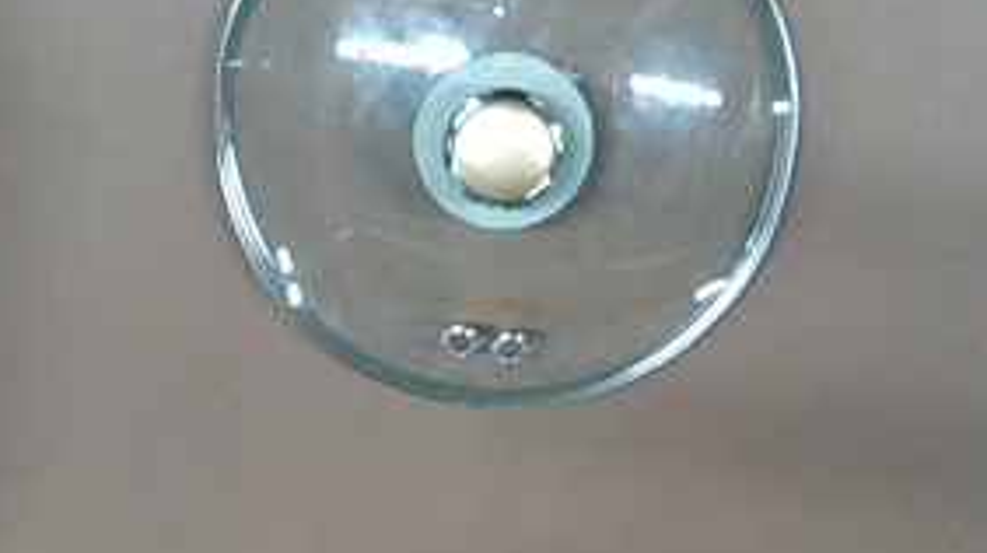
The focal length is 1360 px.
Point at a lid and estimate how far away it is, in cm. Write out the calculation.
Pixel: (509, 85)
Opposite edges: (218, 115), (796, 115)
Apparent size = 796 - 218 = 578 px
Actual size ~ 23.9 cm
Depth = focal length * actual size / apparent size = 1360 * 23.9 / 578 = 56.2 cm
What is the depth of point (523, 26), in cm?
55.3
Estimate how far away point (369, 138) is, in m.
0.566
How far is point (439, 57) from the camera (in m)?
0.556
